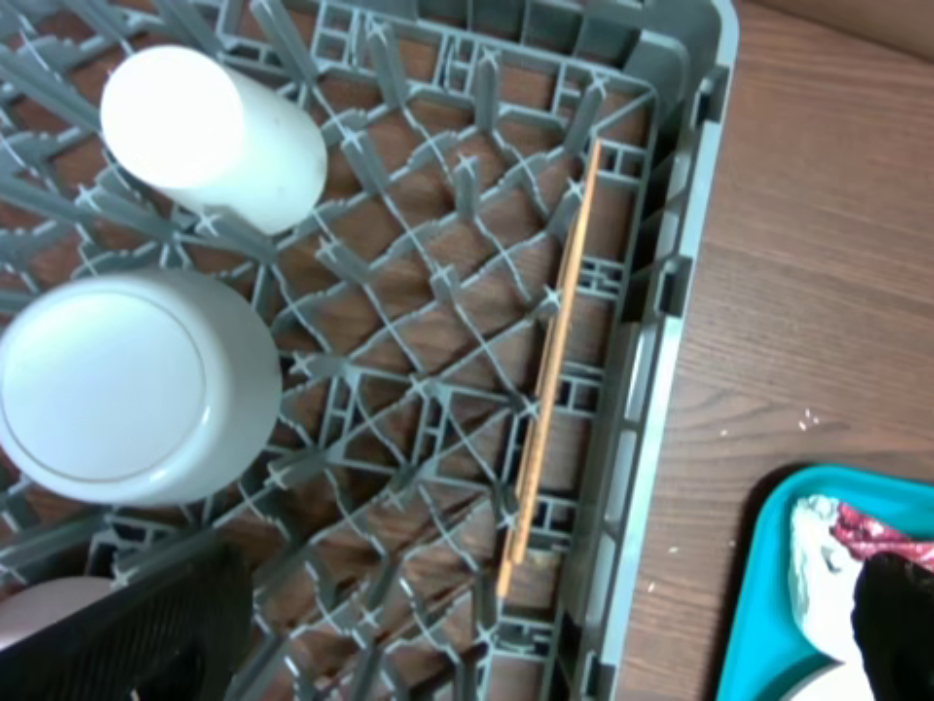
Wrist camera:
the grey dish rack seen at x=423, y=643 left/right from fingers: 7.7 cm to the left
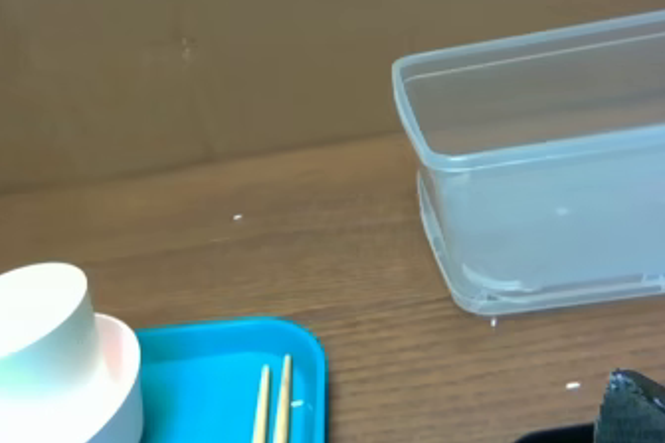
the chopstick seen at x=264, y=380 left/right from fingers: 1.4 cm to the left
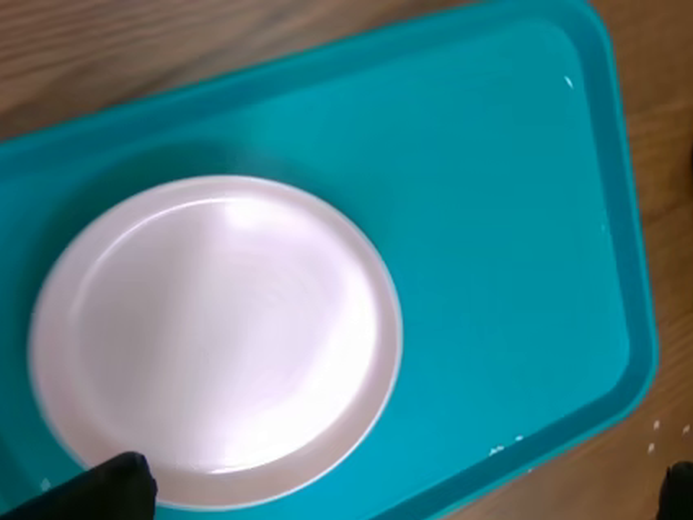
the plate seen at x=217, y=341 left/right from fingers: 10.3 cm to the left
